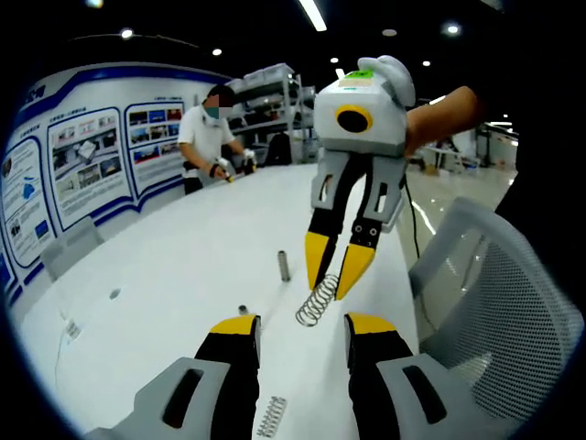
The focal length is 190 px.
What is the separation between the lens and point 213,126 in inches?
49.47

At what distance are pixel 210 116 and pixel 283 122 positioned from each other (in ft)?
3.088

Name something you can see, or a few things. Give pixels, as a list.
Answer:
- loose spring (272, 416)

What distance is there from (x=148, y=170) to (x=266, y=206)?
1.993 meters

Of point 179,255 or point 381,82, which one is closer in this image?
point 381,82

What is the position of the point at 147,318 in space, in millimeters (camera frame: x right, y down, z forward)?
(-272, 169, 240)

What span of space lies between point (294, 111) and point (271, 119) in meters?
0.373

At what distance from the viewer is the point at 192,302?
0.286 metres

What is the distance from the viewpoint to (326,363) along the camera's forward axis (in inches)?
7.23

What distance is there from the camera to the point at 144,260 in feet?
1.378

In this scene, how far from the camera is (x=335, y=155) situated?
6.68 inches

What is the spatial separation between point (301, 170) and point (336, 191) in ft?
4.030

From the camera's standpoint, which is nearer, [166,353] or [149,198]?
[166,353]

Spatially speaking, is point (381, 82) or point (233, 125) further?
point (233, 125)

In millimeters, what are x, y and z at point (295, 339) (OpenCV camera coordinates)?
(-4, 149, 221)

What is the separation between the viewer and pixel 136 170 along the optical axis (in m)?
1.548

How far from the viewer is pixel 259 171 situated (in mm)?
1559

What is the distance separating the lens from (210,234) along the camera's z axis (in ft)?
1.770
